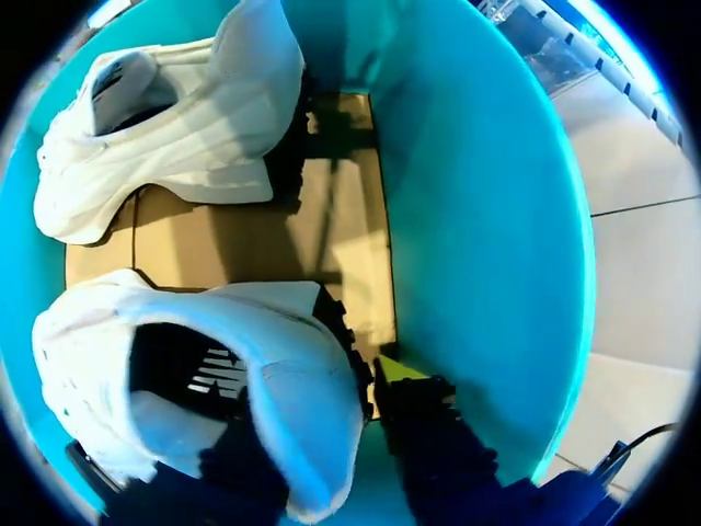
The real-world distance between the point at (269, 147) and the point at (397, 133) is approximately 0.08 m.
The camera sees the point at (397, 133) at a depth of 0.13 m.
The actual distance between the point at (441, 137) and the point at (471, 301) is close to 0.07 m.
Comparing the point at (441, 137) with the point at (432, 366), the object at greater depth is the point at (432, 366).
